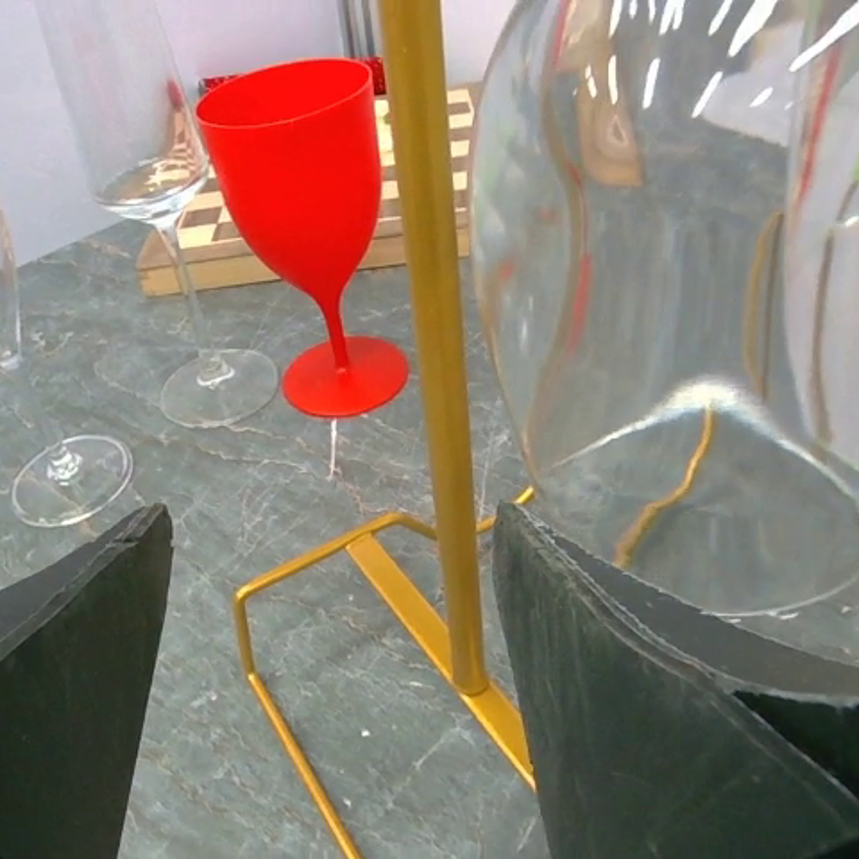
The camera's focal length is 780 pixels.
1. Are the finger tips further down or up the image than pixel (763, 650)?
The finger tips are further up in the image.
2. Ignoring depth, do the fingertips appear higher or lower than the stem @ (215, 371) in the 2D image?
The fingertips are lower in the 2D image.
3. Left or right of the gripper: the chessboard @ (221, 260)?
Should be left.
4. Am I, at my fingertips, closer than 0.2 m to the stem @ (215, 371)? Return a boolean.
False
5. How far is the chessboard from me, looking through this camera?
Around 0.551 m.
